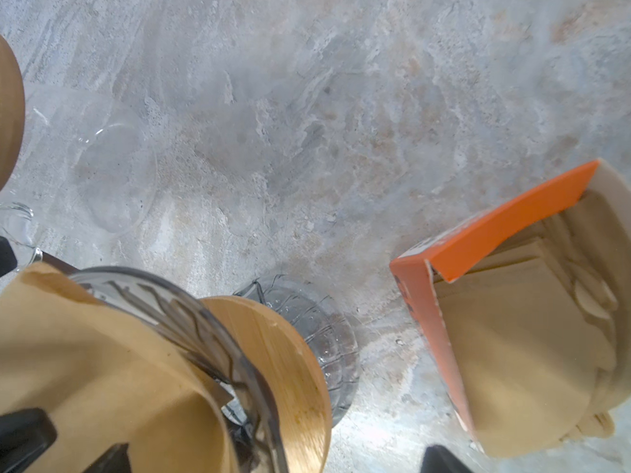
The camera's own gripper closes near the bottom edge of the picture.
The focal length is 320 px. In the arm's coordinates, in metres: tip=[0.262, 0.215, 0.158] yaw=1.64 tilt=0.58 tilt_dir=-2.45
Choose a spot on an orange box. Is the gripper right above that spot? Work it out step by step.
Orange box: at (451, 251)
Spot straight below the gripper: (308, 412)
Offset right in the image ~ 0.050 m
Offset up in the image ~ 0.059 m
Image right, in the arm's axes = (cos(yaw), sin(yaw)) = (cos(1.64), sin(1.64)) = (-0.069, 0.998)
Image up, in the arm's axes = (-sin(yaw), cos(yaw)) = (-0.998, -0.069)
Move = offset right * image right + offset up * image up = 0.050 * (-0.069, 0.998) + 0.059 * (-0.998, -0.069) = (-0.062, 0.046) m
New position = tip + move = (0.262, 0.215) + (-0.062, 0.046) = (0.200, 0.261) m
Distance to move = sqrt((-0.062)**2 + 0.046**2) = 0.077 m
Lined up (within 0.02 m)? 0.077 >= 0.02, so no
